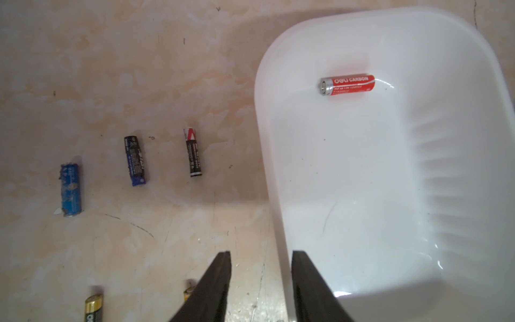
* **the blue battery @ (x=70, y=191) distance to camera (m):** 0.16
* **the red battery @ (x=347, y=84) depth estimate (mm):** 167
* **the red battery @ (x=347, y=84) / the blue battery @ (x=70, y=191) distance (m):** 0.26
